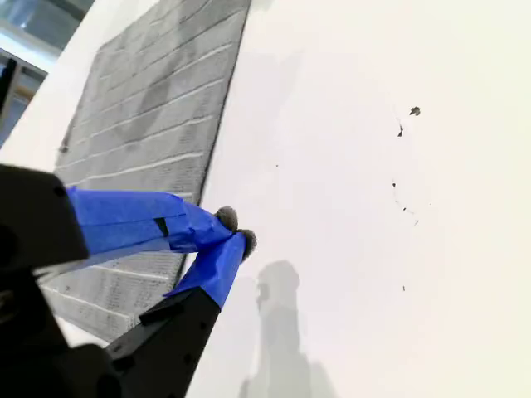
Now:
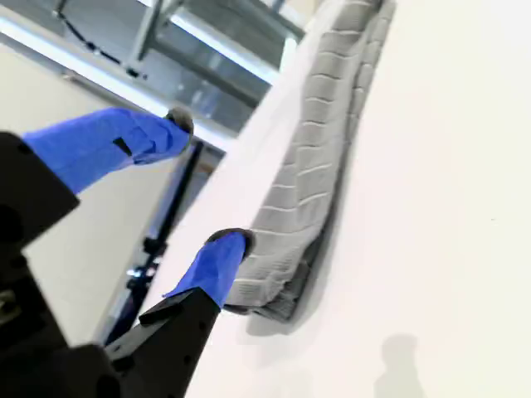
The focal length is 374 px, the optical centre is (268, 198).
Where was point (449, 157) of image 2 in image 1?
[248, 111]
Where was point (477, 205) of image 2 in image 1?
[263, 154]
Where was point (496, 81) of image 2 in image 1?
[287, 44]
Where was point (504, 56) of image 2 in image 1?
[294, 21]
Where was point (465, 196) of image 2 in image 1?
[255, 146]
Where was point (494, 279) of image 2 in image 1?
[267, 215]
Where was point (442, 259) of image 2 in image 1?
[235, 200]
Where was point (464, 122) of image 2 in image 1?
[261, 79]
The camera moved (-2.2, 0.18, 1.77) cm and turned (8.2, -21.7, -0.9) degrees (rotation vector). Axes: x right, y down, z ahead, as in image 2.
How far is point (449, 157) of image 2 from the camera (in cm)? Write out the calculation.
Same point in image 1: (248, 111)
Lens distortion: small
Corrected for the turn = (248, 111) rotated by (-8.2, 21.7, 0.9) degrees = (394, 164)
Disparity in x = 394 − 449 = -55 px
Pixels from centre = 394 − 268 = 126 px
Depth = (focal length × move right − pixels from centre × move ahead) / disparity = (374 × (-2.2) − 126 × 1.77) / (-55) = (-822.8 − 223.02) / (-55) = -1045.82 / (-55) = 19.0 cm
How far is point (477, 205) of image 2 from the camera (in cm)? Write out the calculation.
Same point in image 1: (263, 154)
Lens distortion: small
Corrected for the turn = (263, 154) rotated by (-8.2, 21.7, 0.9) degrees = (411, 208)
Disparity in x = 411 − 477 = -66 px
Pixels from centre = 411 − 268 = 143 px
Depth = (focal length × move right − pixels from centre × move ahead) / disparity = (374 × (-2.2) − 143 × 1.77) / (-66) = (-822.8 − 253.11) / (-66) = -1075.91 / (-66) = 16.3 cm
